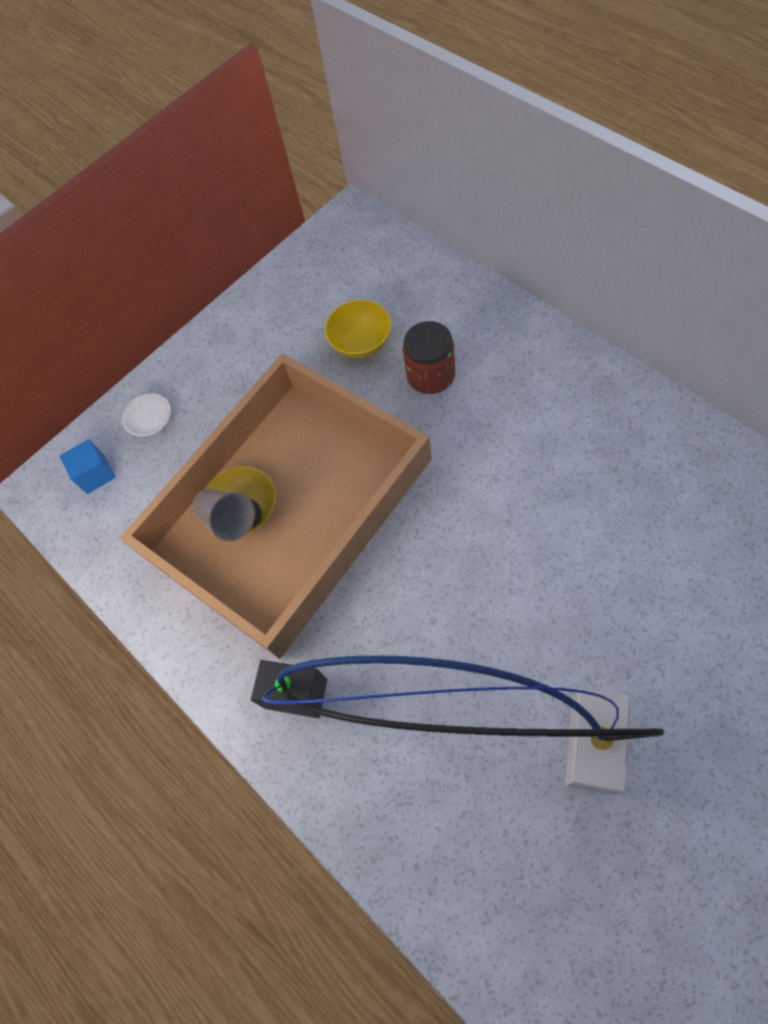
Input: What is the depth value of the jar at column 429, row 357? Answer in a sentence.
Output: Looking through the camera, the jar at column 429, row 357 is about 114.1 centimetres away.
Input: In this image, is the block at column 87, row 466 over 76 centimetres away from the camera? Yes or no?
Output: Yes.
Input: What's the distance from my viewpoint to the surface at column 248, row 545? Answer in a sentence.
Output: The camera is separated from the surface at column 248, row 545 by 115.1 centimetres.
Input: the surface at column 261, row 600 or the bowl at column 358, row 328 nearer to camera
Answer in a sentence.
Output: In this photo, of the surface at column 261, row 600 and the bowl at column 358, row 328, the one closer to the camera is the surface at column 261, row 600.
